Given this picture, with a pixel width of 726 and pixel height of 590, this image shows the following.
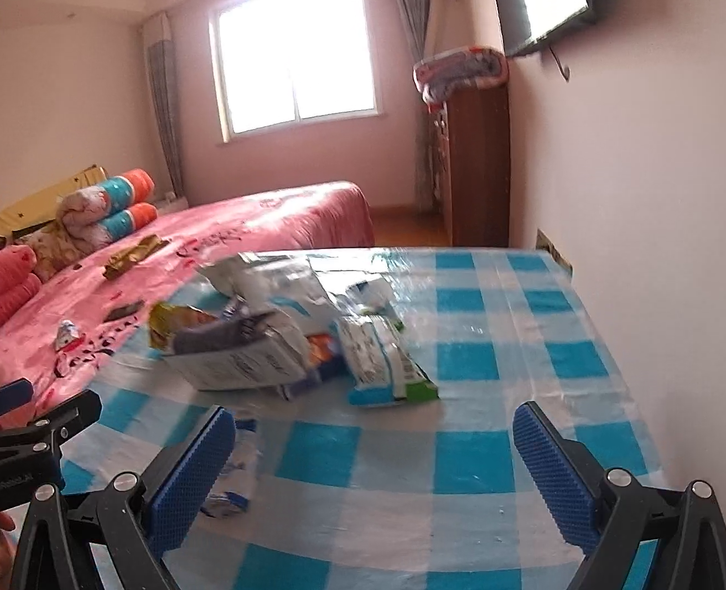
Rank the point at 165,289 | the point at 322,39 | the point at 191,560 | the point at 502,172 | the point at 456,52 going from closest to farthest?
1. the point at 191,560
2. the point at 165,289
3. the point at 456,52
4. the point at 502,172
5. the point at 322,39

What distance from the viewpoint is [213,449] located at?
0.299 feet

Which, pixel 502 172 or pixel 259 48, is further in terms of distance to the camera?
pixel 259 48

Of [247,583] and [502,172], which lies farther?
[502,172]

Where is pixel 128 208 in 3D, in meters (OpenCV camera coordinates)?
(-1.590, -0.602, 1.861)

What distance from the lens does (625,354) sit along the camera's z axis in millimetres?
575

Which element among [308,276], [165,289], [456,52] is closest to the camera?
[308,276]

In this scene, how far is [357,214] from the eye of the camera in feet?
5.662

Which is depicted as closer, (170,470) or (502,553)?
(170,470)

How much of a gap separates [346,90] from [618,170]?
8.089 ft

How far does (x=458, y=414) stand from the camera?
0.249 m

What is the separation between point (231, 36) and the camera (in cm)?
228.2

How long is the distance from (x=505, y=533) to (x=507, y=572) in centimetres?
2.8

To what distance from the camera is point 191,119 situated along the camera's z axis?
2.615 meters

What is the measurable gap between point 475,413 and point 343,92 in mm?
2848

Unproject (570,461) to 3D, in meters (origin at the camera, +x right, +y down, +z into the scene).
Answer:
(0.054, 0.043, 0.069)

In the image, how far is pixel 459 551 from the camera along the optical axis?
0.152 meters

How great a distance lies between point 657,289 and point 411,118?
240.6cm

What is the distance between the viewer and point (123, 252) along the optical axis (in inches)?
44.56

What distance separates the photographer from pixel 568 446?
0.075m

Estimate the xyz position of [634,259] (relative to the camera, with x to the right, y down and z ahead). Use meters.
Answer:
(0.555, -0.082, 0.535)

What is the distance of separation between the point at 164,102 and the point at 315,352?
3380mm

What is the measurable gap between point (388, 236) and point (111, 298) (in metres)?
1.807
